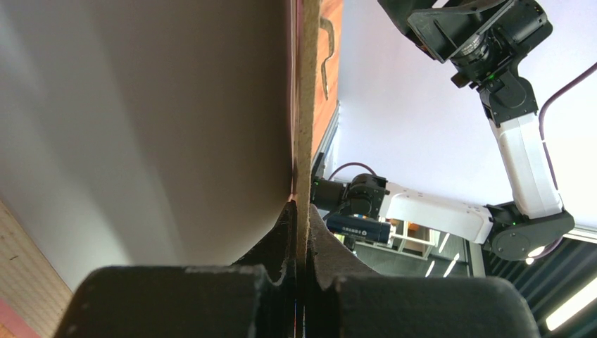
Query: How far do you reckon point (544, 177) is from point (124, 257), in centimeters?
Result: Best guess: 58.2 cm.
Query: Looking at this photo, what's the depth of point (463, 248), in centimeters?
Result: Maybe 449.1 cm.
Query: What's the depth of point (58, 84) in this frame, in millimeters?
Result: It's 105 mm away.
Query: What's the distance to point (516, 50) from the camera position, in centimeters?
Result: 43.6 cm, roughly.
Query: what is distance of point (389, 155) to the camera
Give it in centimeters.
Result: Somewhere near 90.8 cm.
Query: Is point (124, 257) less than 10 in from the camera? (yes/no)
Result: yes
